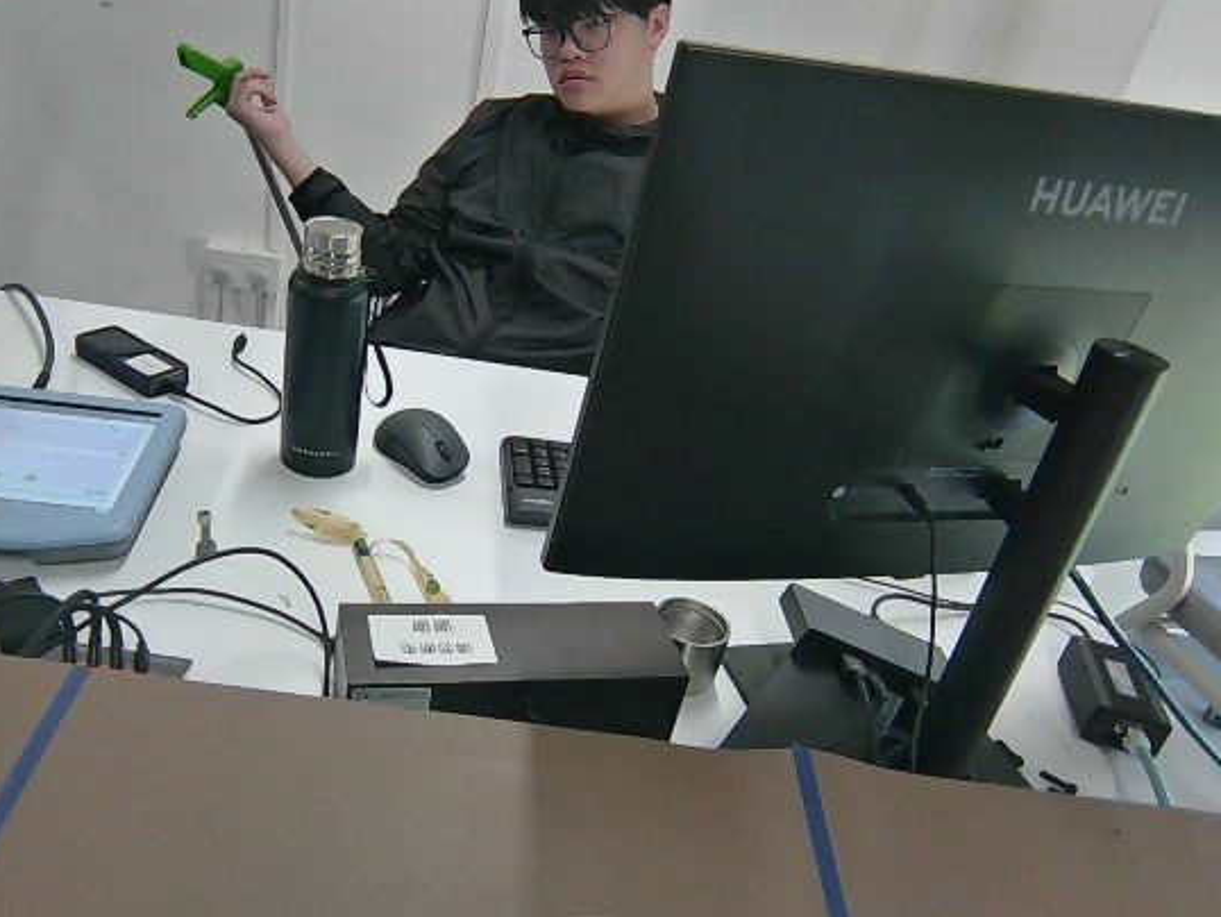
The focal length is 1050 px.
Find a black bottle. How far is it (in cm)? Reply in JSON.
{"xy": [321, 352], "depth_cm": 89.4}
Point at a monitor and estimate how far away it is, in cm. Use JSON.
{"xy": [881, 264], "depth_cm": 55.9}
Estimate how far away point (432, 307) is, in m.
1.471
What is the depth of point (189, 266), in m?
2.434
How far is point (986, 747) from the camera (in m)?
0.763
